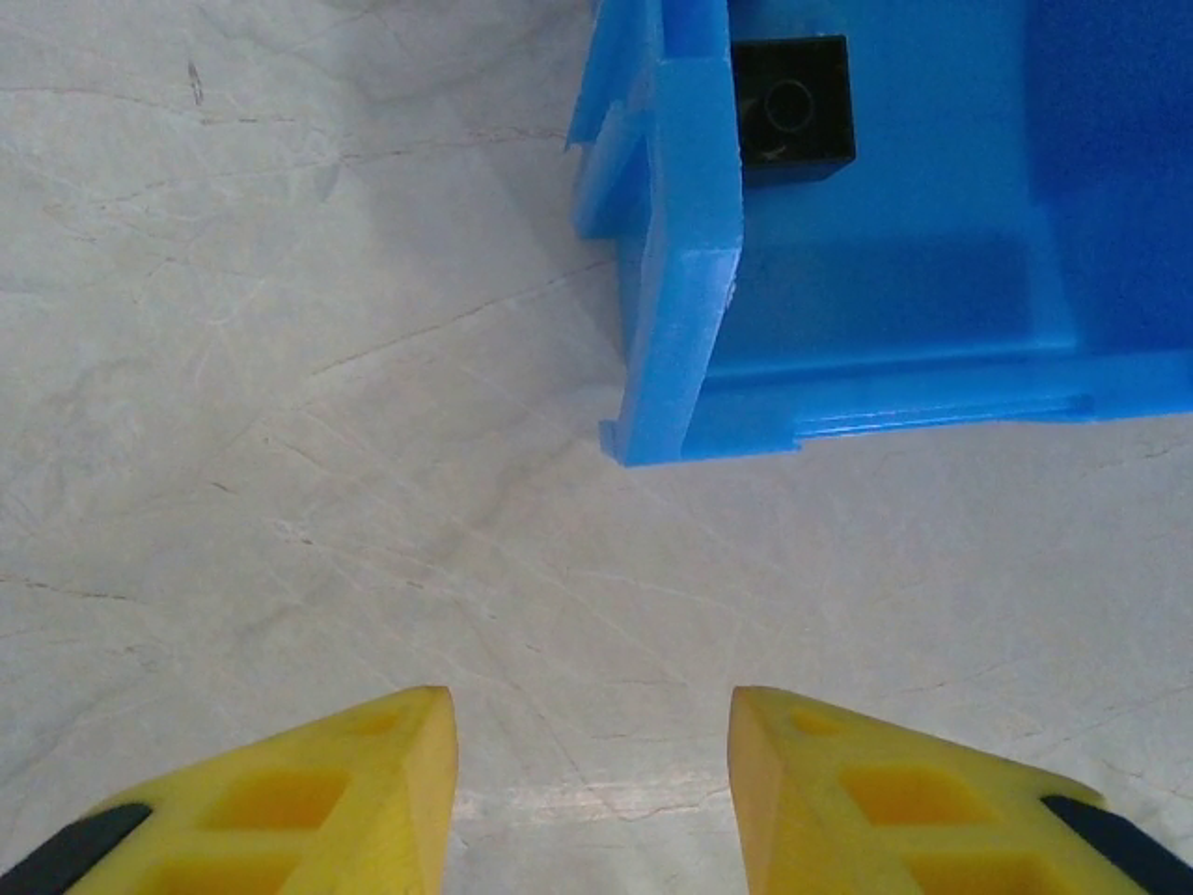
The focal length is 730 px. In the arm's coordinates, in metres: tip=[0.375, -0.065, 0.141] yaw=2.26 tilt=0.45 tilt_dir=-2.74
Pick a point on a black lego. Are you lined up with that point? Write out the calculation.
Black lego: pixel (793, 103)
Spot straight below the gripper: (531, 562)
Gap right in the image ≈ 0.066 m
Gap up in the image ≈ 0.123 m
Image right, in the arm's axes = (cos(yaw), sin(yaw)) = (cos(2.26), sin(2.26)) = (-0.636, 0.772)
Image up, in the arm's axes = (-sin(yaw), cos(yaw)) = (-0.772, -0.636)
Move = gap right * image right + gap up * image up = 0.066 * (-0.636, 0.772) + 0.123 * (-0.772, -0.636) = (-0.137, -0.027) m
Goal = tip + move = (0.375, -0.065) + (-0.137, -0.027) = (0.238, -0.092) m
Distance to move = sqrt((-0.137)^2 + (-0.027)^2) = 0.140 m
Lined up (within 0.02 m)? 0.140 >= 0.02, so no
